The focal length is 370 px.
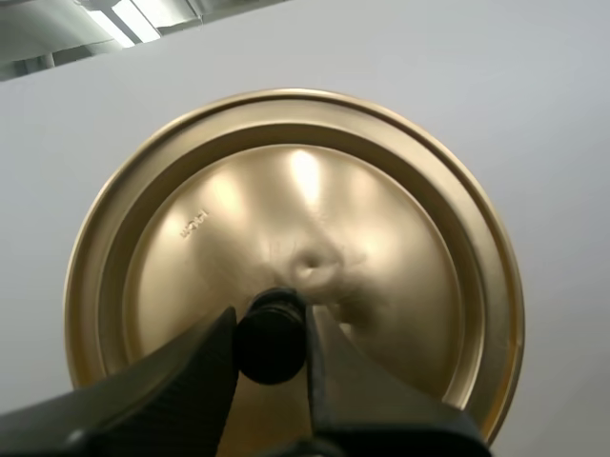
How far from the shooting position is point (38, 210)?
412mm

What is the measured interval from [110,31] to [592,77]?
2.839 m

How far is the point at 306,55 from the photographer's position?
1.332 feet

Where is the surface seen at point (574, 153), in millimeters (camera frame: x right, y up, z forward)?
(288, 81, 402)

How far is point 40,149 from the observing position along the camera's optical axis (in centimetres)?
41.2

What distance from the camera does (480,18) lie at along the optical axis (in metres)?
0.402

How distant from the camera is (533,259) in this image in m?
0.409

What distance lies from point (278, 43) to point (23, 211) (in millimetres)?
342

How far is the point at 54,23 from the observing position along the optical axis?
2363 mm

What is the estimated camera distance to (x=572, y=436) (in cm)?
41.6

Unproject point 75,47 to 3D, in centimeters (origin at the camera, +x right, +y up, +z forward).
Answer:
(-172.6, 132.4, 268.3)

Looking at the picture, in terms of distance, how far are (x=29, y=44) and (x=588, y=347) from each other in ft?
11.062

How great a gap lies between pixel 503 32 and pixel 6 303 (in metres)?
0.629

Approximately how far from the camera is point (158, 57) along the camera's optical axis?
40.7cm

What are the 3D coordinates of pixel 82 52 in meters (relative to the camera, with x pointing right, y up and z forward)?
(-1.760, 1.345, 2.814)

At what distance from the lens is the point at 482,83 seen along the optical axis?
40.1 cm

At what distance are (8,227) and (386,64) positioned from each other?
1.500 ft

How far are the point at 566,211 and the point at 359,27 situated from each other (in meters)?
0.306
